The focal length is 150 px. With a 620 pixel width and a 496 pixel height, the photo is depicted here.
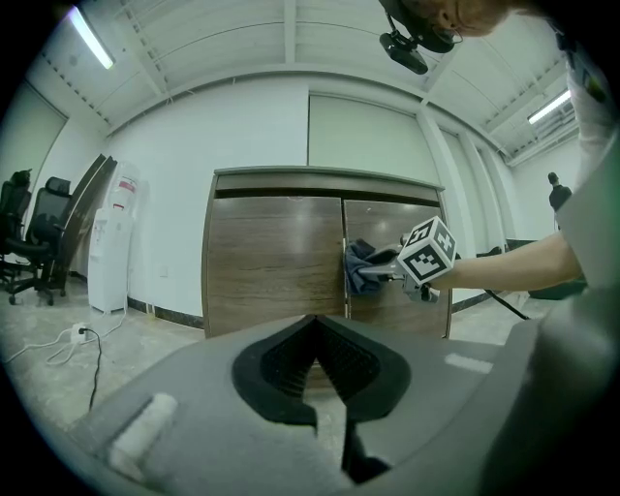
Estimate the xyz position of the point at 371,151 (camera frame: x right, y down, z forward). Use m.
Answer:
(0.585, -0.885, 1.180)

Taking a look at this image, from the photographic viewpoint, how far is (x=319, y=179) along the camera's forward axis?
38.0cm

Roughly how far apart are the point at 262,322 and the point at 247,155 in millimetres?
1130

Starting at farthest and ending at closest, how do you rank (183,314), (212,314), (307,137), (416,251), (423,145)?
1. (423,145)
2. (307,137)
3. (183,314)
4. (212,314)
5. (416,251)

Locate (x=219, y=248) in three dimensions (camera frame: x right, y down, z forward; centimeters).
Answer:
(-23.0, 0.9, 33.6)

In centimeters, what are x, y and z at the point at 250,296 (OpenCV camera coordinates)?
(-14.4, 12.7, 32.9)

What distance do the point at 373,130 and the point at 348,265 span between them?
1652 mm

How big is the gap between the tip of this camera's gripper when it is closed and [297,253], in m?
0.25

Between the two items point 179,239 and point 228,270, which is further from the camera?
point 179,239

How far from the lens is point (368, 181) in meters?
0.39

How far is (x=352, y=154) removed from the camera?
1.16m

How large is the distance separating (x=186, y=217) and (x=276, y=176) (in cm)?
93.0

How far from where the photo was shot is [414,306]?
348mm

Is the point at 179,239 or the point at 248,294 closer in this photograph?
the point at 248,294

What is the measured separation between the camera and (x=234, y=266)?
335mm

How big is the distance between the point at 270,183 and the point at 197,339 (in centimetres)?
94.9

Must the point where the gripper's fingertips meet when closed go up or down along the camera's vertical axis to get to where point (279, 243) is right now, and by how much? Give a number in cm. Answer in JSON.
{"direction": "up", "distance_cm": 5.6}

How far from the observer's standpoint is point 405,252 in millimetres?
206

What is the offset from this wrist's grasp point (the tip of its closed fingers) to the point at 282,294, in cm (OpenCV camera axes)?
(-7.4, 6.5, 22.7)

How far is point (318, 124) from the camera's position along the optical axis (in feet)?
3.92

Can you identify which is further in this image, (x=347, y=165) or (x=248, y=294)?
(x=347, y=165)

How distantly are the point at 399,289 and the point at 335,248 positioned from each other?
0.21 meters

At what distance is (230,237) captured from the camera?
34.3 cm

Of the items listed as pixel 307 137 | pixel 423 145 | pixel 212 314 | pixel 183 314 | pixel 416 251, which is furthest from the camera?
pixel 423 145

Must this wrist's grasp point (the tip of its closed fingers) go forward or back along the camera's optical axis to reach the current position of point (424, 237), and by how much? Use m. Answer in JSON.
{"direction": "forward", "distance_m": 0.072}

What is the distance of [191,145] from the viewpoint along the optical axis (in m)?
0.93

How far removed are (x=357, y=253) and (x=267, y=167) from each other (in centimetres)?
33.0
